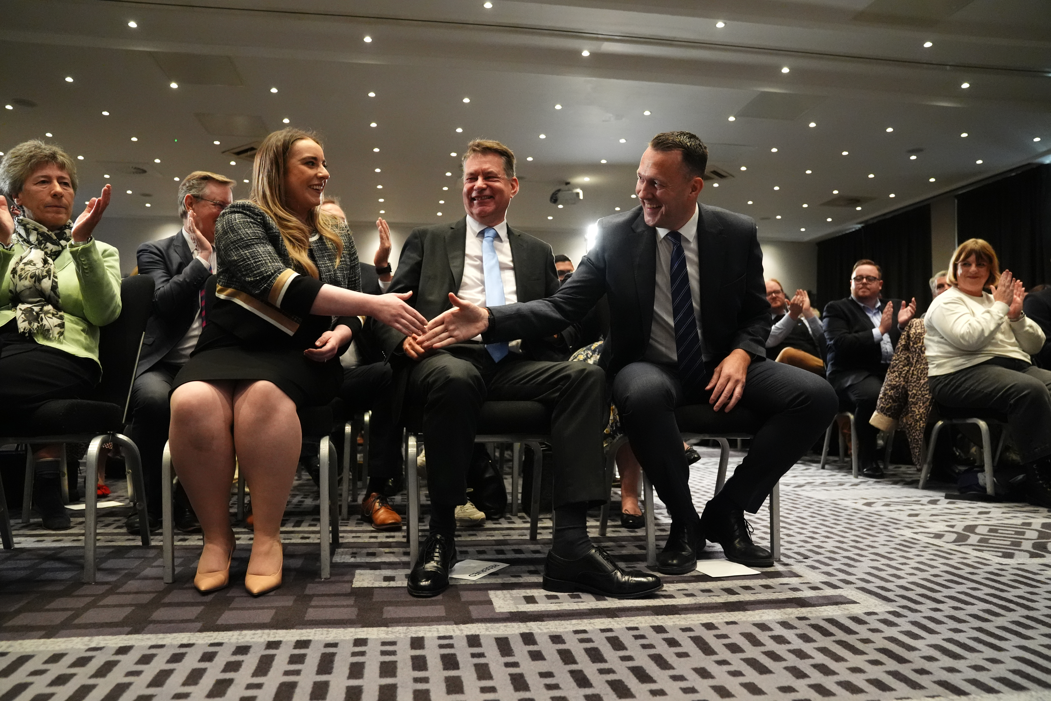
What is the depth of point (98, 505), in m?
2.668
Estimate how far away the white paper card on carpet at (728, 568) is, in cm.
181.3
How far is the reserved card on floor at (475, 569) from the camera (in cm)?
177.9
